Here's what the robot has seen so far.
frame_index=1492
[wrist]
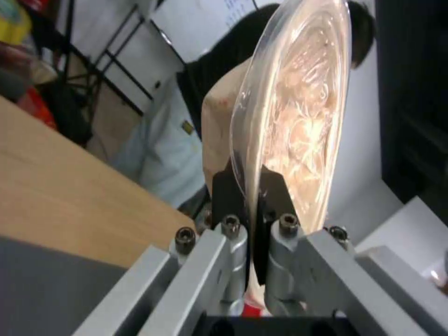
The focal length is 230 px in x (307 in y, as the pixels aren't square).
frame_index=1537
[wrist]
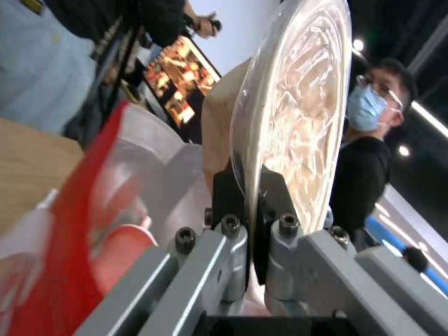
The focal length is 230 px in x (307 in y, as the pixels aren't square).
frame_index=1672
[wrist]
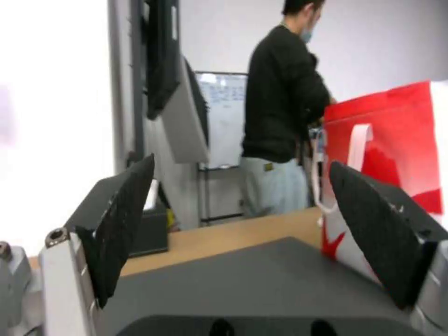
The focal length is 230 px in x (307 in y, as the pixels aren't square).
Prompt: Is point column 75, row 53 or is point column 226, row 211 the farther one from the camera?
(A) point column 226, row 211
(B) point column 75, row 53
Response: A

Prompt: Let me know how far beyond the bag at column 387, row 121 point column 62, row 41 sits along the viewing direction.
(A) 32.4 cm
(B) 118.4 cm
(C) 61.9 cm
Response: A

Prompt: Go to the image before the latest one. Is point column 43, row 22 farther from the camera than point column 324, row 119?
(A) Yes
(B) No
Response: A

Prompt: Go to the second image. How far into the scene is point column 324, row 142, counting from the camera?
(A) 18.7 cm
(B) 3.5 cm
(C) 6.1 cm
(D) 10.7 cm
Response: A

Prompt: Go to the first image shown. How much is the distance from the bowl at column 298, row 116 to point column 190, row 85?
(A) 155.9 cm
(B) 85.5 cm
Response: B

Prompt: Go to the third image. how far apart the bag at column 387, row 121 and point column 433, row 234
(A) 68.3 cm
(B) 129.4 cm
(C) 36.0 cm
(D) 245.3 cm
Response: C

